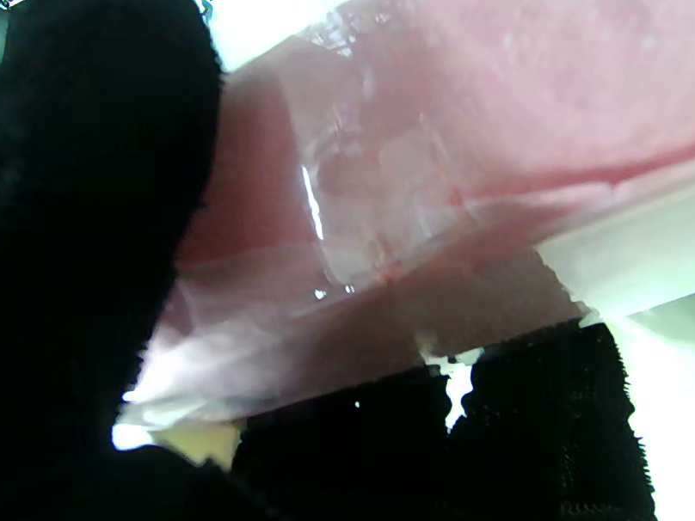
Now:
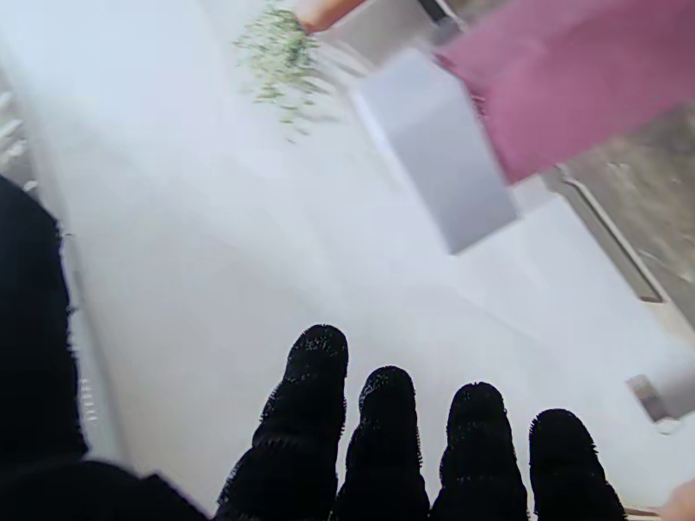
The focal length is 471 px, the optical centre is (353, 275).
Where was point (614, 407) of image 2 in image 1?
out of view
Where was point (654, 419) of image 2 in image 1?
out of view
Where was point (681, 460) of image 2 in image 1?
out of view
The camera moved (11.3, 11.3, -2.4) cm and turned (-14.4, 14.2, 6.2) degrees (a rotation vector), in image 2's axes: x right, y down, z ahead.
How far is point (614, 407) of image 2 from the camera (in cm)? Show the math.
Same point in image 1: out of view, so can't triangulate
Estimated depth ≈ 46.4 cm
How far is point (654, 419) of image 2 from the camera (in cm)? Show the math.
Same point in image 1: out of view, so can't triangulate
Estimated depth ≈ 45.1 cm
